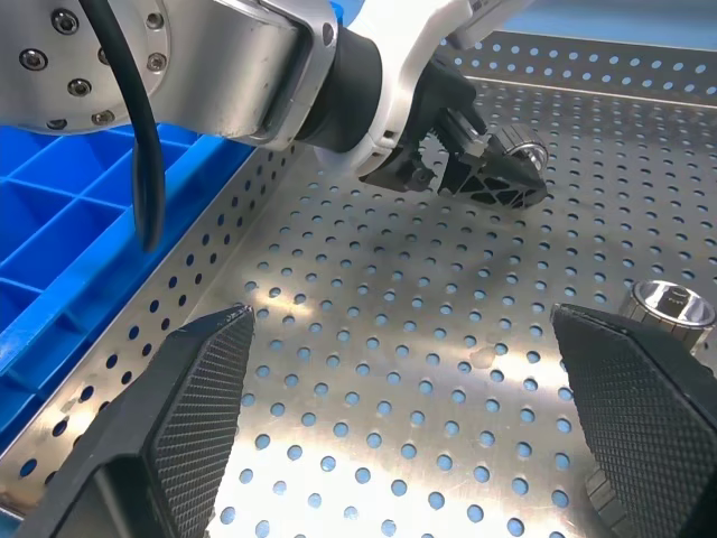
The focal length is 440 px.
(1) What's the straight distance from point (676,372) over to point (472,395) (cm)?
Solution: 15.4 cm
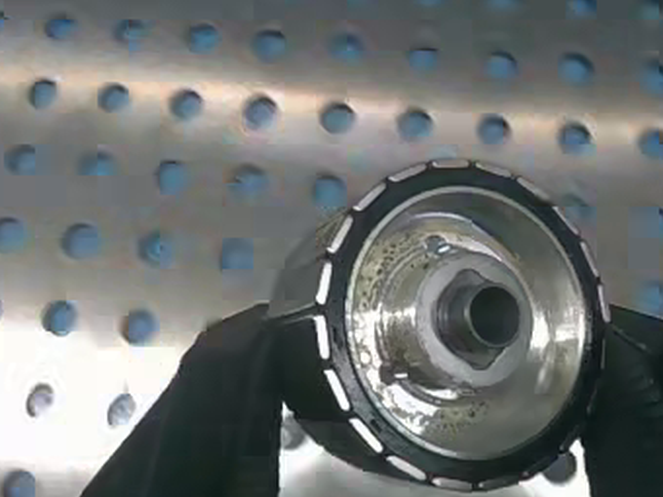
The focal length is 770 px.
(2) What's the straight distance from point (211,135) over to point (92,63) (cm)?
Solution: 3.4 cm
